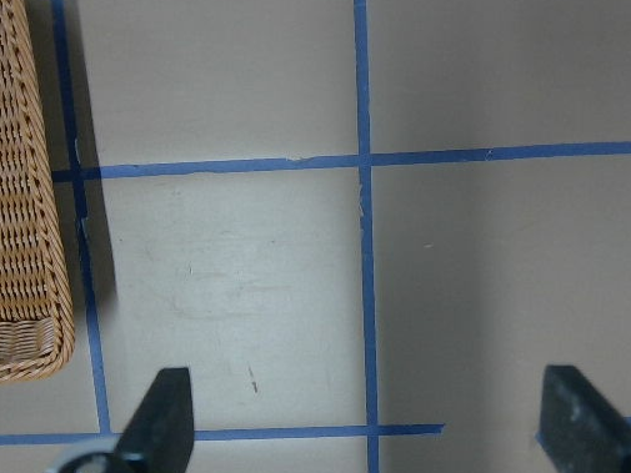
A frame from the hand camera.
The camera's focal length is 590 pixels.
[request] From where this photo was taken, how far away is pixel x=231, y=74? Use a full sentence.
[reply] As far as I can tell, pixel x=231, y=74 is 46.2 cm from the camera.
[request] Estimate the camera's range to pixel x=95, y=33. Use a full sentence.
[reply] The z-distance from the camera to pixel x=95, y=33 is 46.1 cm.
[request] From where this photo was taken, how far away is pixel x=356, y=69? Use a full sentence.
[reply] From the viewpoint of this photo, pixel x=356, y=69 is 45.7 cm away.
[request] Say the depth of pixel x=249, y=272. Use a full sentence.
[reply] Pixel x=249, y=272 has a depth from the camera of 48.9 cm.
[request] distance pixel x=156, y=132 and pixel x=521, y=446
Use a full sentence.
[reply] In the real scene, pixel x=156, y=132 and pixel x=521, y=446 are separated by 40.8 cm, point to point.
